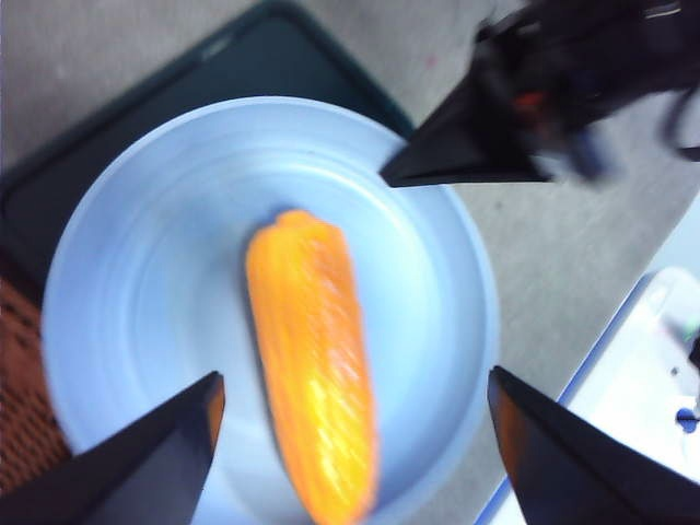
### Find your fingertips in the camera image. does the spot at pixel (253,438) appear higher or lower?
Lower

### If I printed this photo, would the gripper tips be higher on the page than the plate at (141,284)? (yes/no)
No

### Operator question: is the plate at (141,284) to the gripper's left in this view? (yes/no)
Yes

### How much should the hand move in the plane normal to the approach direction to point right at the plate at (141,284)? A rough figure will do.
Left 107 mm, then down 25 mm

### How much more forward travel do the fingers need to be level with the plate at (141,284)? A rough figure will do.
120 mm

